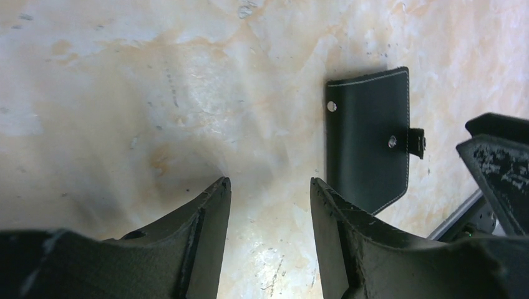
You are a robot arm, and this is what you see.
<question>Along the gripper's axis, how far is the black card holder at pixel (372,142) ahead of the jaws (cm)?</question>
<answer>4.5 centimeters</answer>
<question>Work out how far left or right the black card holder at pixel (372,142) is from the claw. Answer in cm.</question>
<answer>right 7.3 centimeters</answer>
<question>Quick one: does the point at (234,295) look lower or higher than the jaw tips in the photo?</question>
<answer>lower</answer>
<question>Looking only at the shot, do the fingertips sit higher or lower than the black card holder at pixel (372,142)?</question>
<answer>lower</answer>
